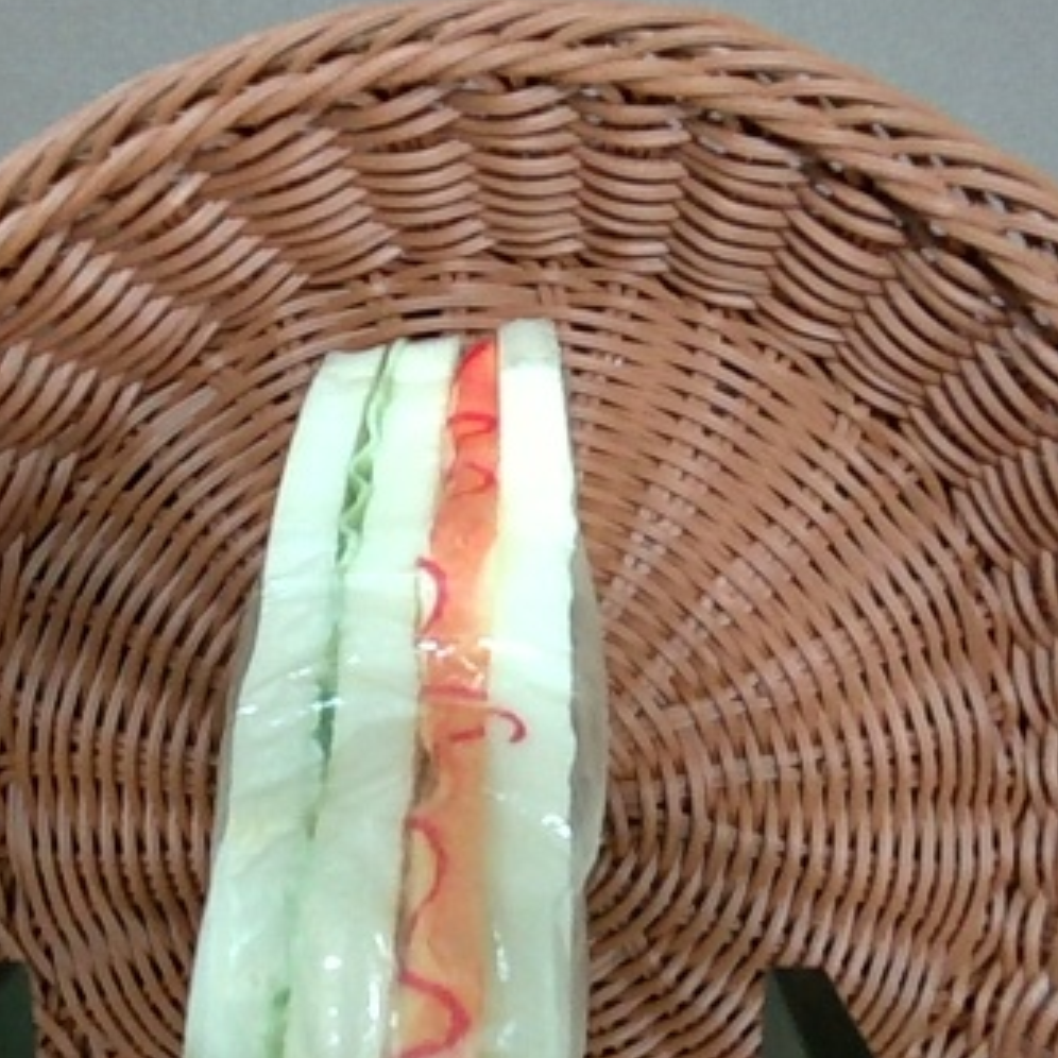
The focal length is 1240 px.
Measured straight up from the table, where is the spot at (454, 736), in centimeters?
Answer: 9.9 cm
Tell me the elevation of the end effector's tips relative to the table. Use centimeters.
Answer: 11.1 cm
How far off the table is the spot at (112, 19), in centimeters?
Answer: 0.0 cm
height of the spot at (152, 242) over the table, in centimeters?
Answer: 4.2 cm
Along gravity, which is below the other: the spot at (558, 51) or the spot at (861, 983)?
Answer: the spot at (861, 983)
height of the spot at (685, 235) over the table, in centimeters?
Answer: 2.9 cm
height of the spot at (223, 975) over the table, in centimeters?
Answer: 11.9 cm
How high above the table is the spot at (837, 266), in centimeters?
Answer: 3.7 cm
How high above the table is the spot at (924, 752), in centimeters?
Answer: 1.9 cm
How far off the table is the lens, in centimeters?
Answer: 26.8 cm
